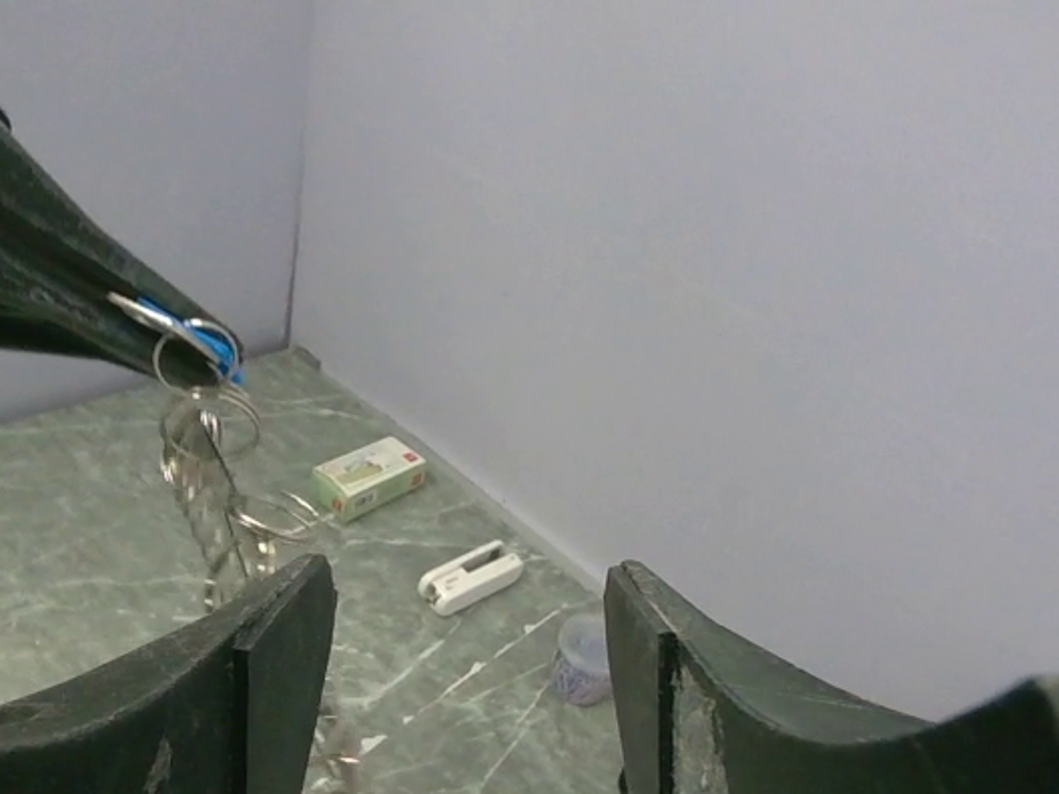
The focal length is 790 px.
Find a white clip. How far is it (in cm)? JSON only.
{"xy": [488, 570], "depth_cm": 74.8}
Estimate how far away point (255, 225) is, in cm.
90.8
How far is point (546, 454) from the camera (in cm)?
82.1
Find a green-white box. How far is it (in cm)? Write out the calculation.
Position in the image: (372, 476)
Opposite edges: (320, 500), (417, 452)
Size in pixels = √((417 − 320)² + (500 − 452)²) = 108 px
Actual size ≈ 11.8 cm
Depth = focal length × actual size / size in pixels = 790 × 11.8 / 108 = 86.3 cm
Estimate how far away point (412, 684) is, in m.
0.657
